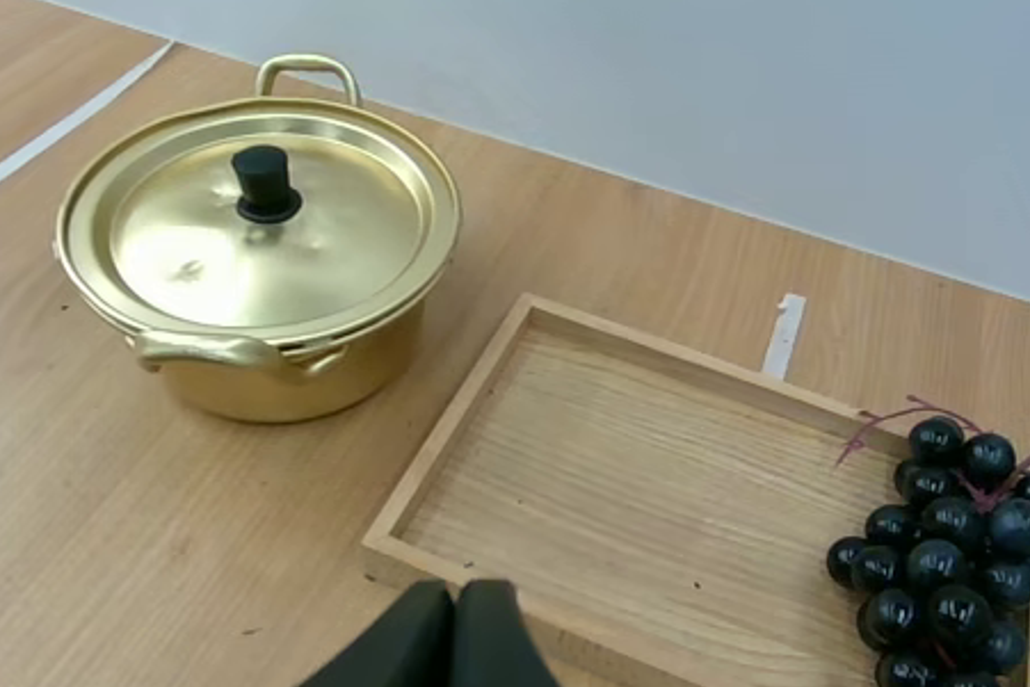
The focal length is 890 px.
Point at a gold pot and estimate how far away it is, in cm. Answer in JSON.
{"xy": [263, 240], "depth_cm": 37.5}
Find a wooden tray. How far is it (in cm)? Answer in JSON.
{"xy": [658, 496], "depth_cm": 38.9}
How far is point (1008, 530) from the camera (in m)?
0.327
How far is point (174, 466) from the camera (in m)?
0.387
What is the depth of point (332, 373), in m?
0.378
